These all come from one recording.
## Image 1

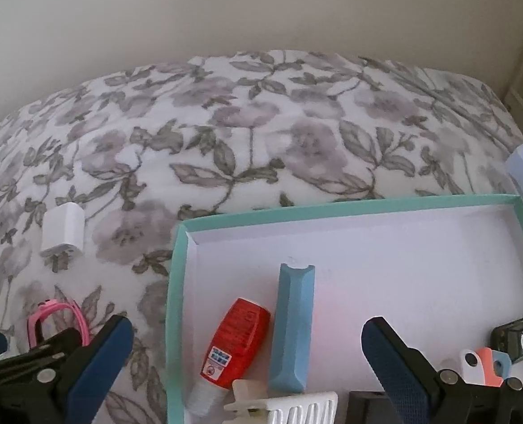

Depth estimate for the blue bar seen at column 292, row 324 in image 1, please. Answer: Approximately 4.8 inches
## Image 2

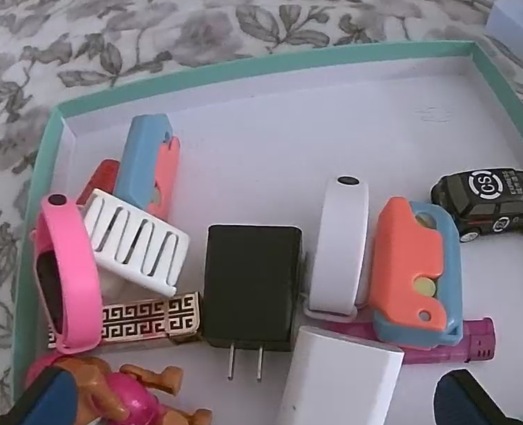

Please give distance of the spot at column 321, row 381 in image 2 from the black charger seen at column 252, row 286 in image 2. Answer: Approximately 2.0 inches
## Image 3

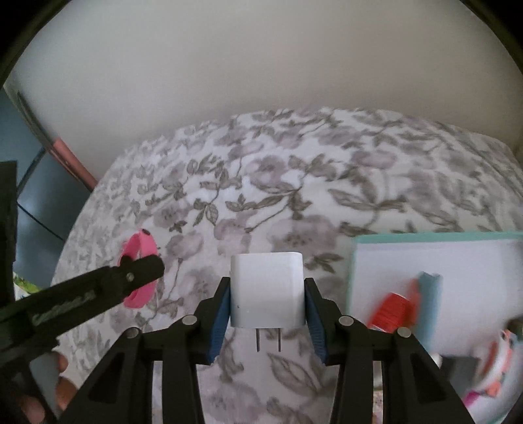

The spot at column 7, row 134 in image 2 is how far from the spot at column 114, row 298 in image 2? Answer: Approximately 7.3 inches
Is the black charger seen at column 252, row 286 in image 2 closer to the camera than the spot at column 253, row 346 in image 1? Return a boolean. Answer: False
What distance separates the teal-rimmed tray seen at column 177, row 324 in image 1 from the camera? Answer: Approximately 5.7 inches
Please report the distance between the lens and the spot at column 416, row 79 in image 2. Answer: Approximately 10.8 inches
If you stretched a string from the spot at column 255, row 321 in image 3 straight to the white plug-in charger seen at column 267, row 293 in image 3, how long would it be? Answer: Approximately 0.6 inches
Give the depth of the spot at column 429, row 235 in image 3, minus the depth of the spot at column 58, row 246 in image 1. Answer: -1.4 inches
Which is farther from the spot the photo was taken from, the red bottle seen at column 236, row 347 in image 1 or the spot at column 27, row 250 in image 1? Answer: The spot at column 27, row 250 in image 1
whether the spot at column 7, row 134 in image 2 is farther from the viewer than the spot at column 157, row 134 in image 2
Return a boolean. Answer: True
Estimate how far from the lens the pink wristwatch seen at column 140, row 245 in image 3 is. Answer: Approximately 5.2 inches
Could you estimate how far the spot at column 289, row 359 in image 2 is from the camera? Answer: Approximately 7.3 inches
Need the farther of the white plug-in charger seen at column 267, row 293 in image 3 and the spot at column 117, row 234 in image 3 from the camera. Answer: The spot at column 117, row 234 in image 3
